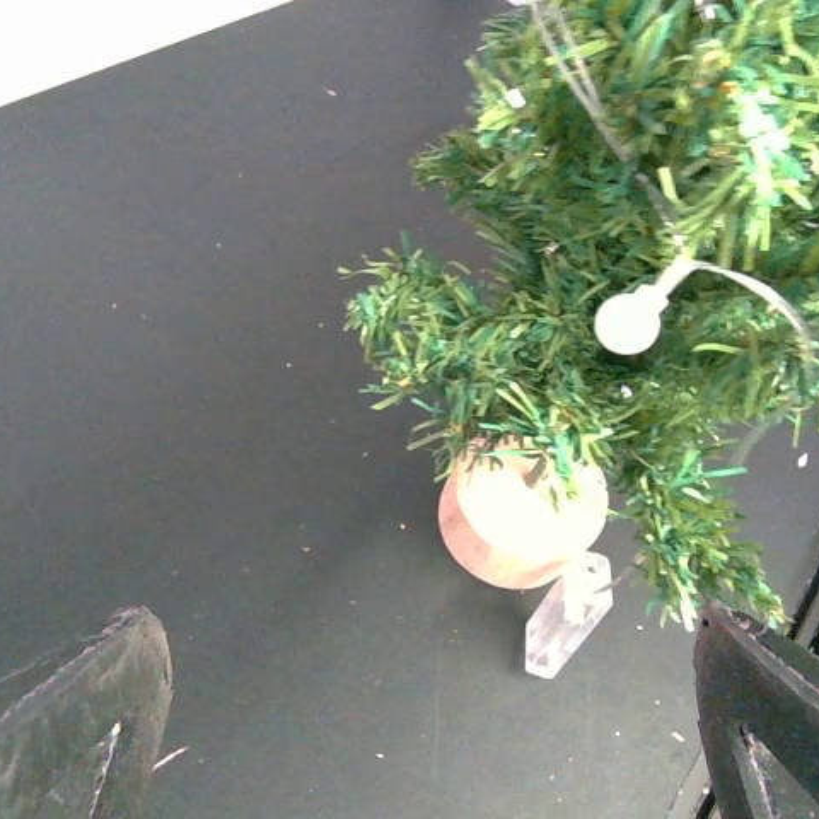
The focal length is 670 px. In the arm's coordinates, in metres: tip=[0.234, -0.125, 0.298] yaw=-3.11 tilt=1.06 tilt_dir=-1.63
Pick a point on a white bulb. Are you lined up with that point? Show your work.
White bulb: at (628, 319)
Where the gripper would land if lowered straight down: (340, 806)
Error right in the image: about 0.053 m
Error up in the image: about 0.091 m
Image right, in the arm's axes = (cos(yaw), sin(yaw)) = (cos(-3.11), sin(-3.11)) = (-1.000, -0.032)
Image up, in the arm's axes = (-sin(yaw), cos(yaw)) = (0.032, -1.000)
Move = error right * image right + error up * image up = 0.053 * (-1.000, -0.032) + 0.091 * (0.032, -1.000) = (-0.050, -0.093) m
Goal = tip + move = (0.234, -0.125) + (-0.050, -0.093) = (0.184, -0.218) m
Length of the move = sqrt((-0.050)^2 + (-0.093)^2) = 0.106 m
Lined up (within 0.02 m)? 0.106 >= 0.02, so no
